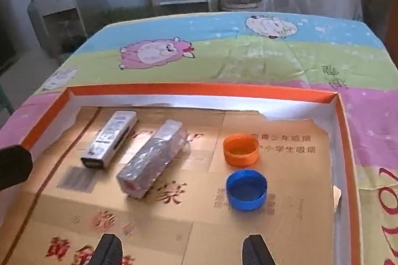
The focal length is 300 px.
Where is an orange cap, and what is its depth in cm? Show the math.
Pixel: (241, 150)
Endpoints: (223, 151), (259, 150)
Apparent span = √((259 − 223)² + (151 − 150)²) = 36 px
Actual span ≈ 3.0 cm
Depth = focal length × actual span ÷ apparent span = 300 × 3.0 ÷ 36 = 25.0 cm
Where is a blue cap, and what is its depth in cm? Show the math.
Pixel: (246, 190)
Endpoints: (225, 190), (267, 190)
Apparent span = 267 − 225 = 42 px
Actual span ≈ 3.0 cm
Depth = focal length × actual span ÷ apparent span = 300 × 3.0 ÷ 42 = 21.4 cm
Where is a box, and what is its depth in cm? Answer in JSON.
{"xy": [109, 132], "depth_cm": 28.5}
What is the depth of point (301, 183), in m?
0.222
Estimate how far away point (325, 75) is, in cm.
33.1
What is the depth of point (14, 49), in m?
2.406
